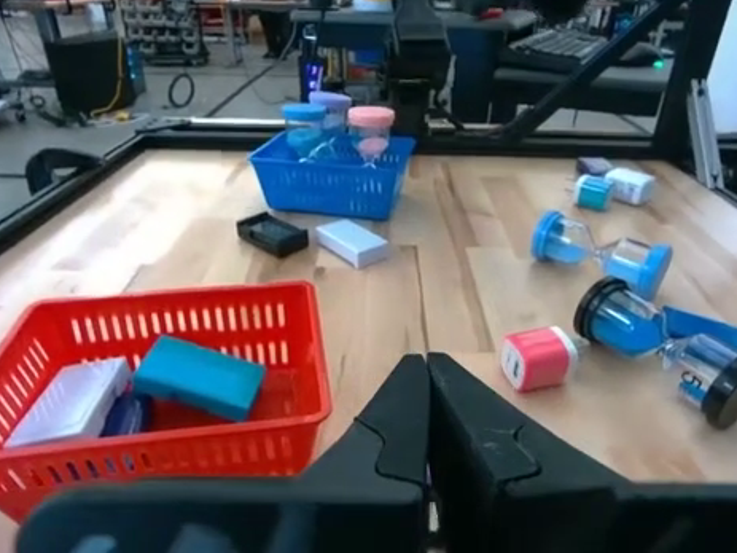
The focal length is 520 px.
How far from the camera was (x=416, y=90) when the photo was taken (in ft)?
2.223

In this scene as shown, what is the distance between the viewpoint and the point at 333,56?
1.151 metres

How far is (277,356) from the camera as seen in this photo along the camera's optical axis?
1.018 feet

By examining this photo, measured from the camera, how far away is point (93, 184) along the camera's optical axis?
0.588m

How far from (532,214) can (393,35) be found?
0.288 metres

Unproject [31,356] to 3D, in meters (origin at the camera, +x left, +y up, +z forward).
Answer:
(0.172, -0.041, 0.263)

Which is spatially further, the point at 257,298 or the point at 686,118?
the point at 686,118

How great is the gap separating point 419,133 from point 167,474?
1.898 feet

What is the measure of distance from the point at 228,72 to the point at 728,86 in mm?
4271

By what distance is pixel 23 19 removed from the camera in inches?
159.41

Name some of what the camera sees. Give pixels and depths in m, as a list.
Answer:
- pink-and-white cube (538, 357): 0.292 m
- teal block (198, 376): 0.272 m
- blue bin (331, 174): 0.502 m

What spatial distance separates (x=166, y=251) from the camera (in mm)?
454

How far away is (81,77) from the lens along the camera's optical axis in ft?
12.391

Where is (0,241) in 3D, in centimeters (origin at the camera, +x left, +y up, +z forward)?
(31.9, 3.0, 45.0)

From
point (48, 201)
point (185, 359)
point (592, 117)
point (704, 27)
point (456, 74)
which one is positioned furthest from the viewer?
point (456, 74)

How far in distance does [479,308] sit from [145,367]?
229 mm

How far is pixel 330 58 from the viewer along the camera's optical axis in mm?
1147

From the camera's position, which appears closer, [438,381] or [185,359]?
[438,381]
